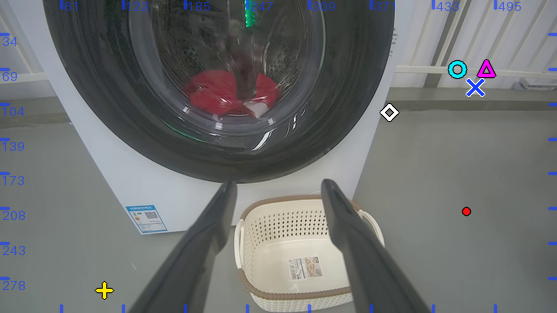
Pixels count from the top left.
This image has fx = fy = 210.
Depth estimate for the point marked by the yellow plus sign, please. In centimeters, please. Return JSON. {"answer_cm": 49}
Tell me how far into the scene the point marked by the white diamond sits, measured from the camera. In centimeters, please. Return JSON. {"answer_cm": 134}
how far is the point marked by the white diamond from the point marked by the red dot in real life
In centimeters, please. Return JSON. {"answer_cm": 81}
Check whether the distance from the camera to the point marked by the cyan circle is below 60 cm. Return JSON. {"answer": false}
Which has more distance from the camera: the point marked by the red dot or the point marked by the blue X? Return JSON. {"answer": "point marked by the blue X"}
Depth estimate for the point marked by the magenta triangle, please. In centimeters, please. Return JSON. {"answer_cm": 129}
